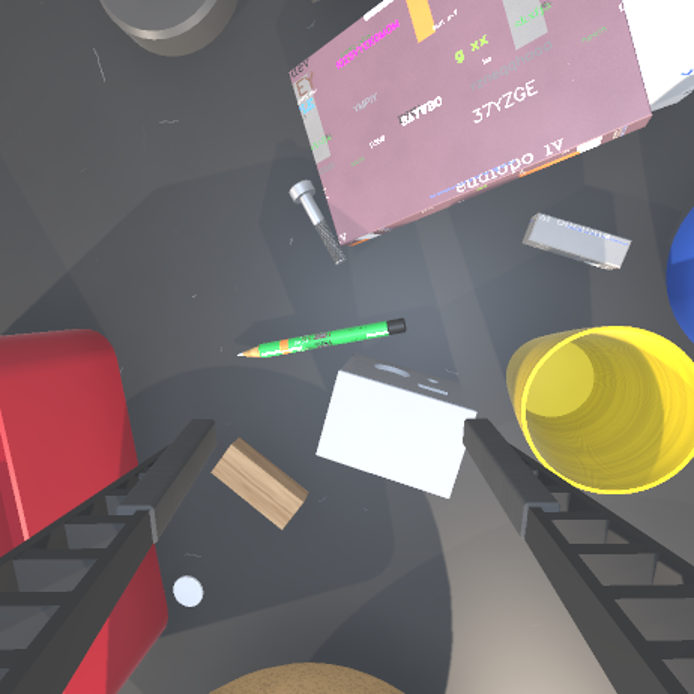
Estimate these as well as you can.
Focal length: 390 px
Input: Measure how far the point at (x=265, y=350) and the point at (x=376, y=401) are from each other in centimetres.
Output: 9.5cm.
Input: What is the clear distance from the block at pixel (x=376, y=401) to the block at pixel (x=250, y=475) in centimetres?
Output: 5.5cm.
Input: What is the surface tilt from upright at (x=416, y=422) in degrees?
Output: 90°.
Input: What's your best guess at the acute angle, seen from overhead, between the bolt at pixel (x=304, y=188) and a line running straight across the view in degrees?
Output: 61°.
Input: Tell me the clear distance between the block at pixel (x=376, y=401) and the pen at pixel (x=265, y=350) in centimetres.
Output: 0.8cm.
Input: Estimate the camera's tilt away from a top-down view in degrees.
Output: 11°.
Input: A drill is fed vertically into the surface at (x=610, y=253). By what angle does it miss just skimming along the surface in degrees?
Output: 90°.
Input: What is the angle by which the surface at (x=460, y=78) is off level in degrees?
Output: 21°.
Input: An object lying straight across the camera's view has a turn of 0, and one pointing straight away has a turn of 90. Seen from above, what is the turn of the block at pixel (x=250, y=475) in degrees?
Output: 36°.
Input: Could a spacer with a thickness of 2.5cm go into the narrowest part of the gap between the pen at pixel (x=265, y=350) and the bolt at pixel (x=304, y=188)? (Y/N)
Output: Y.
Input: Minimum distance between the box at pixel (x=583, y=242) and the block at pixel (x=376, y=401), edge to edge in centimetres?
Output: 9.2cm.
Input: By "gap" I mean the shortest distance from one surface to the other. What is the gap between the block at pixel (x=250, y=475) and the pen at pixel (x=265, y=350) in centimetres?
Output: 5.8cm.
